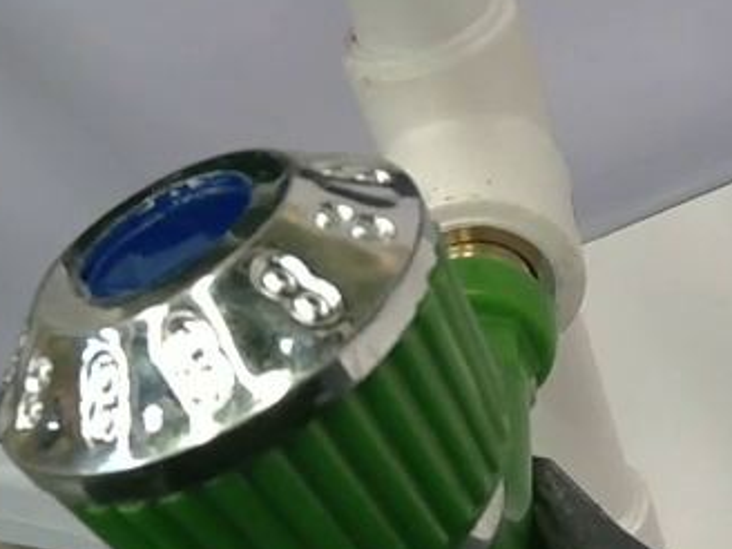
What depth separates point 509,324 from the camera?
5.49 inches

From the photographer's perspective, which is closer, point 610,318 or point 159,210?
point 159,210

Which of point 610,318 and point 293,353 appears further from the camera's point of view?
point 610,318

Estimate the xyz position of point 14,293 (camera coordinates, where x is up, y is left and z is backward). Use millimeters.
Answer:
(-16, 267, -687)

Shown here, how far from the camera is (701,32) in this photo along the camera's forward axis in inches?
25.40

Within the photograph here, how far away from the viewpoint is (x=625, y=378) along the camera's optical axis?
0.527 meters

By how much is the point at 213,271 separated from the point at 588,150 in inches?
25.30

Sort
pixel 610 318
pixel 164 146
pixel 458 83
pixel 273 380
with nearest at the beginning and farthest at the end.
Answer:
pixel 273 380
pixel 458 83
pixel 610 318
pixel 164 146

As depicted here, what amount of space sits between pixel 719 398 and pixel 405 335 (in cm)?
46.2

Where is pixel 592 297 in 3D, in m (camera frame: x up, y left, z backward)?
(-0.017, -0.158, -0.600)

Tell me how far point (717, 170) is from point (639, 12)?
158 mm

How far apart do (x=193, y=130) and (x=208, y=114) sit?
0.053 ft

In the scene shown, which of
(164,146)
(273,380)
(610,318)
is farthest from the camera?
(164,146)

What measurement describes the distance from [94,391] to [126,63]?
57.5 centimetres

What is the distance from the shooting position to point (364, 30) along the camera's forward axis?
0.533ft

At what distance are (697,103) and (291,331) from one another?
26.46 inches

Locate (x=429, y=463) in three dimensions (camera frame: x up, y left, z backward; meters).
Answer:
(-0.017, -0.006, -0.077)

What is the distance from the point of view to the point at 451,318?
0.079m

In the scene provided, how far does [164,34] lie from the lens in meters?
0.605

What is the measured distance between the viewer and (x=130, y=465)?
6.8cm

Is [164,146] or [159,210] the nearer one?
[159,210]

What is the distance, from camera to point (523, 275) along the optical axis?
0.148 m

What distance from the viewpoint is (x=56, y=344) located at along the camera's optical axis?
77 millimetres
